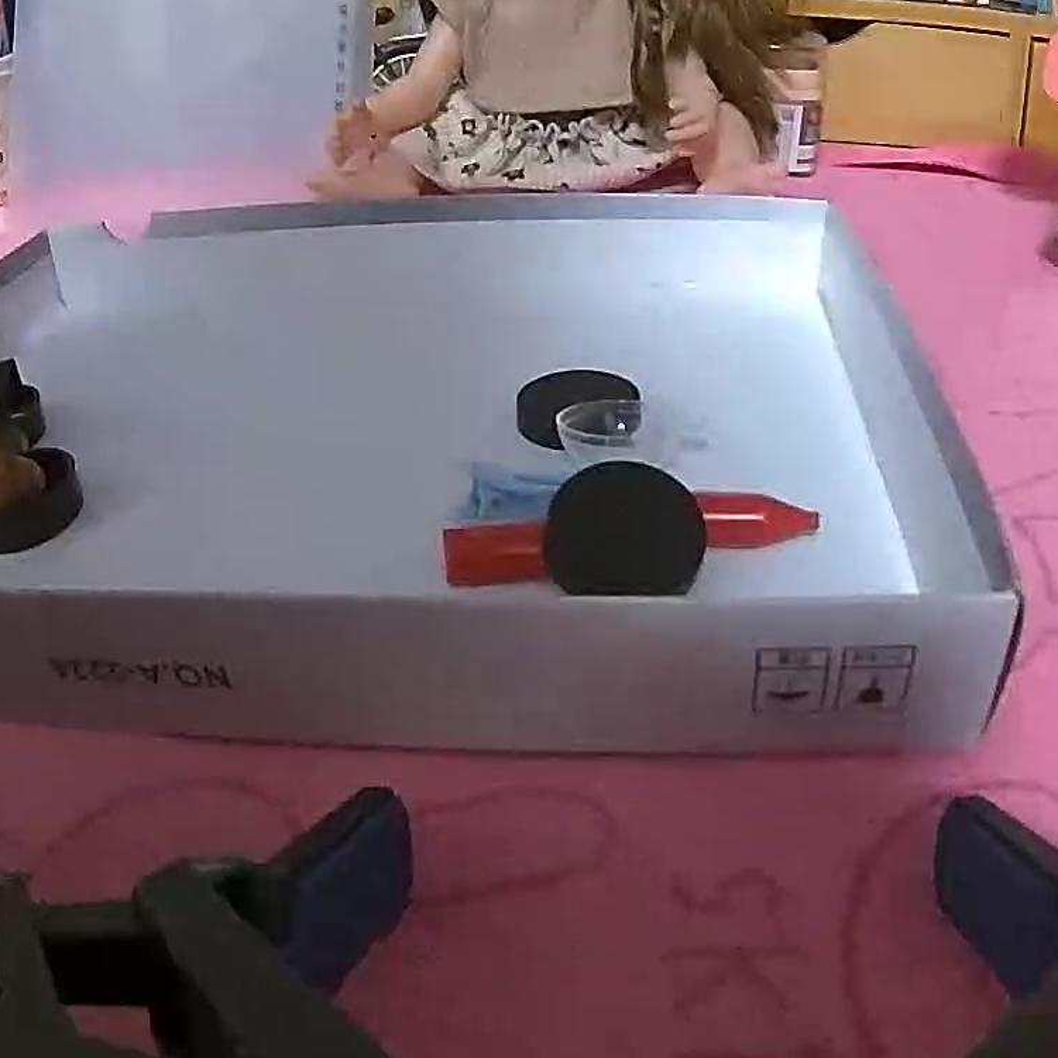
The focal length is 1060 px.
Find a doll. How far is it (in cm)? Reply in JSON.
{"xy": [574, 28], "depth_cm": 44.4}
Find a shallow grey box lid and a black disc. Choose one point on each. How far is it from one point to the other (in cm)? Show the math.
Shallow grey box lid: pixel (359, 676), depth ~ 17.1 cm
Black disc: pixel (625, 531), depth ~ 21.6 cm
Gap in the image plane ~ 5.0 cm
Depth gap = 21.6 - 17.1 = 4.5 cm
Distance = sqrt(gap in the image plane**2 + depth gap**2) = sqrt(5.0**2 + 4.5**2) = 6.7 cm
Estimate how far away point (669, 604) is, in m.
0.164
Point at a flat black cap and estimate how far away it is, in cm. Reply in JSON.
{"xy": [574, 405], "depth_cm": 27.9}
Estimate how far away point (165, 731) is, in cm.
17.9
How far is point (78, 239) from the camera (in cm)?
34.5
